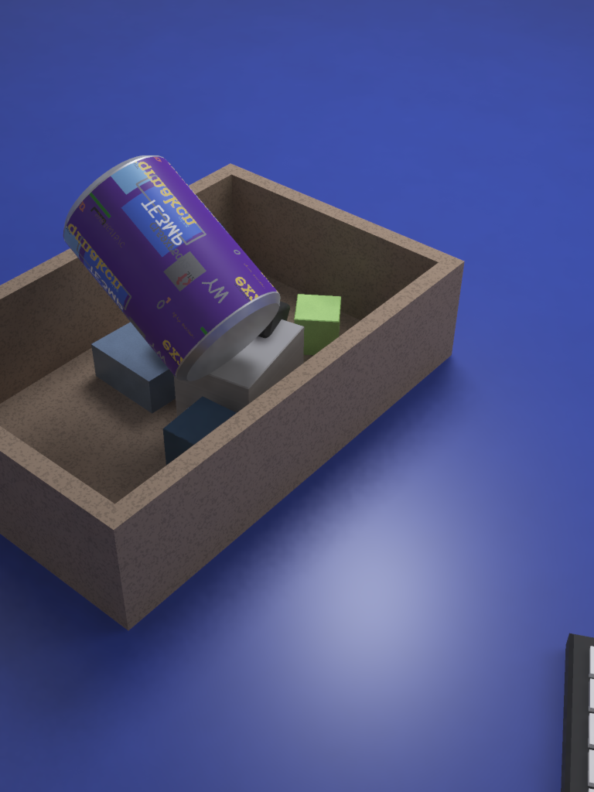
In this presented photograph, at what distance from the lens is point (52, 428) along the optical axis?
64.0 centimetres

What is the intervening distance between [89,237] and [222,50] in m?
0.61

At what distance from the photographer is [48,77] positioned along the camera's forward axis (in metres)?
1.05

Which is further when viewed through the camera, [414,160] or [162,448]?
[414,160]

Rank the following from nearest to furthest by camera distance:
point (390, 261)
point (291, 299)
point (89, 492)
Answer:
point (89, 492)
point (390, 261)
point (291, 299)

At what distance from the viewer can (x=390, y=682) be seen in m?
0.51

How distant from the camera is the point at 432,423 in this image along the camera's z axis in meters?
0.65

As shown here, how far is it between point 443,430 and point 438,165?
1.153 feet

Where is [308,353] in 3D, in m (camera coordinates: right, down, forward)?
(0.008, -0.028, 0.698)

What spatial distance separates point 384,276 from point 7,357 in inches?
9.81

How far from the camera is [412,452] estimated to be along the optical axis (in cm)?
63.2

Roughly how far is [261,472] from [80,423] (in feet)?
0.46

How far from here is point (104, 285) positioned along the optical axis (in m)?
0.57

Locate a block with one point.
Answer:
[133, 368]

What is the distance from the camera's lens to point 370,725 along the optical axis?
488 mm

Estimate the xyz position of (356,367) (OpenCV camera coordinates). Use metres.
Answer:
(0.035, -0.016, 0.604)

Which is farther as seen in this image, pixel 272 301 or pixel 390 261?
pixel 390 261

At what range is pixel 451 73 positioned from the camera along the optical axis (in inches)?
42.04
